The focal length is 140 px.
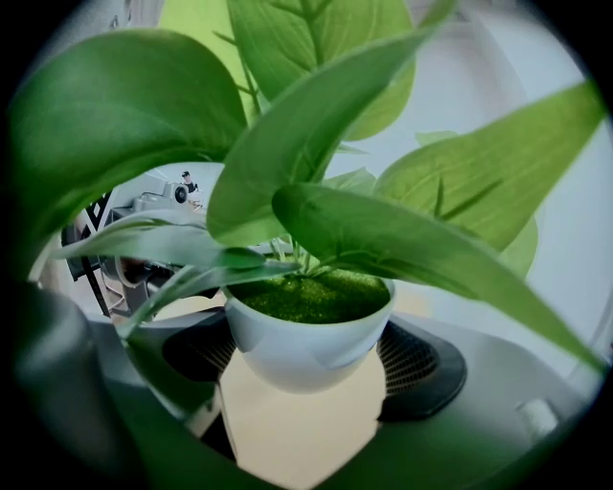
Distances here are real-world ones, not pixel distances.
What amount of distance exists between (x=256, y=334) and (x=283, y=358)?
15 millimetres

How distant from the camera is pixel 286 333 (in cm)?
4.2

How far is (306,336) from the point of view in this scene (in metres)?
0.042

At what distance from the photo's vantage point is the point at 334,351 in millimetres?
47

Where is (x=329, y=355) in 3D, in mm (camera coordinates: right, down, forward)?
(9, 45, 48)

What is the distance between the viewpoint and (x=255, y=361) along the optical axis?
0.057 metres

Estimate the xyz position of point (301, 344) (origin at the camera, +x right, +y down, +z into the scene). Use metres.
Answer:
(-0.002, 0.035, 0.044)

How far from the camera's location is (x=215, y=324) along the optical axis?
5.4cm

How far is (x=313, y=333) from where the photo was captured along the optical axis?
0.137 ft

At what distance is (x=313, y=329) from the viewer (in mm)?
41

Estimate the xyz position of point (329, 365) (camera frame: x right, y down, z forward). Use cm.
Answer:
(1.0, 5.3, 5.1)

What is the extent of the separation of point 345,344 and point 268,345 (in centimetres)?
2.9

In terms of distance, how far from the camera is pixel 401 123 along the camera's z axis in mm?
571

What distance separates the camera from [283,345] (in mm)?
45
